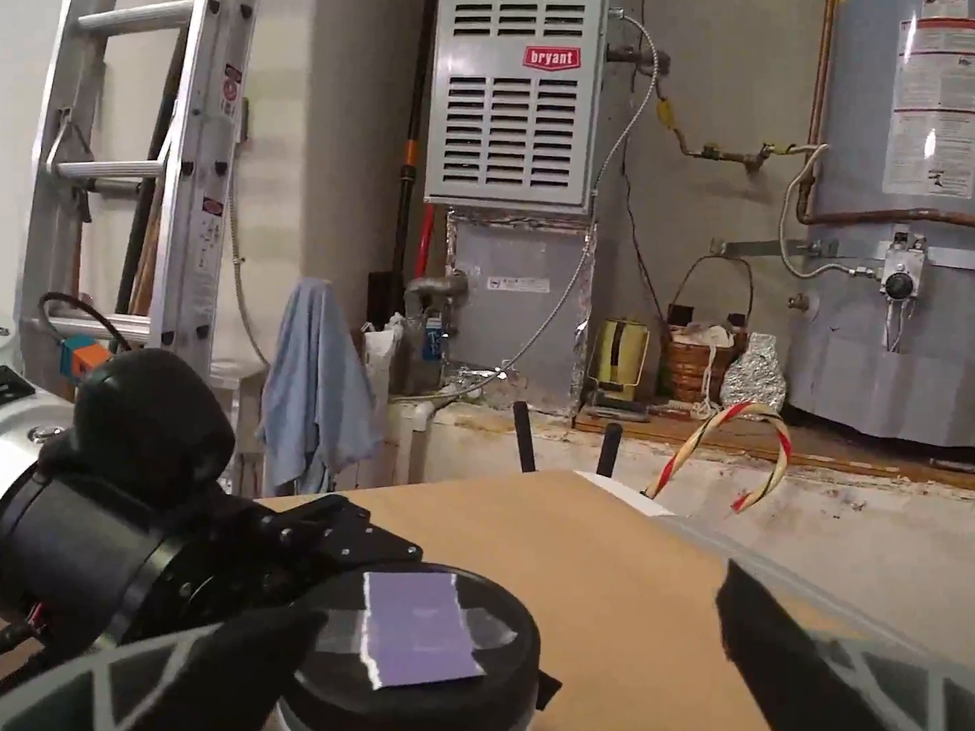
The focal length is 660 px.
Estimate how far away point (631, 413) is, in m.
1.491
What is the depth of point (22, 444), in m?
0.198
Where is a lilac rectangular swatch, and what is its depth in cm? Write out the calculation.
Pixel: (413, 621)
Edges: (361, 631), (465, 621)
Size in pixels = √((465 - 361)² + (631 - 621)²) = 104 px
Actual size ≈ 2.9 cm
Distance from the camera = focal length × actual size / size in pixels = 660 × 2.9 / 104 = 18.4 cm
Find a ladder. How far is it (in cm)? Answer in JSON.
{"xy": [195, 171], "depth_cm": 112.8}
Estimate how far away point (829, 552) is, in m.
1.358
